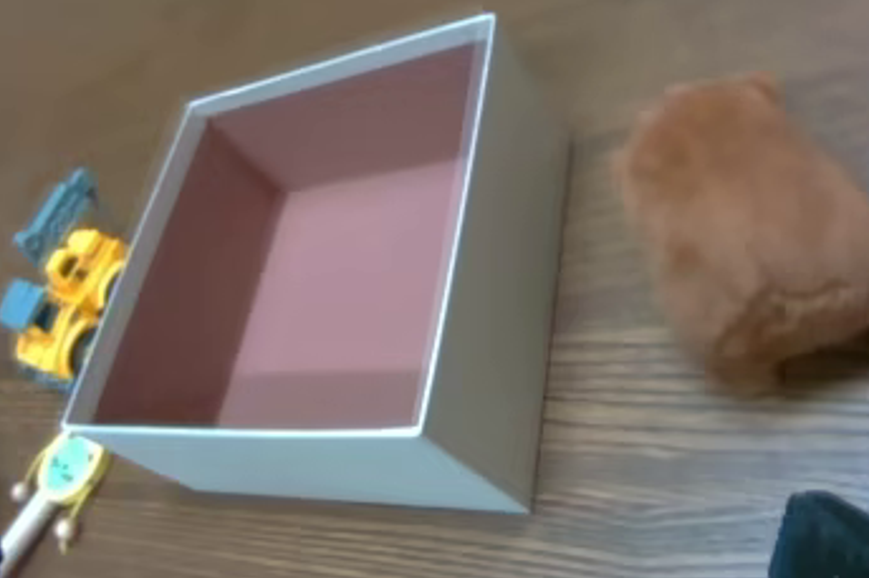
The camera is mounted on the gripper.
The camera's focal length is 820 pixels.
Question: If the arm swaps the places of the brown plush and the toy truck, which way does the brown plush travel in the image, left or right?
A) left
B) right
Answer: A

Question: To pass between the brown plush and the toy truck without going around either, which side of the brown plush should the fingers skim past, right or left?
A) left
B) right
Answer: A

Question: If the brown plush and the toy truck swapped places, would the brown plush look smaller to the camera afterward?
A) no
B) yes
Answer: B

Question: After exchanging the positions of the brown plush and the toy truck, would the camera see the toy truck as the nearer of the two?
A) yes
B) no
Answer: A

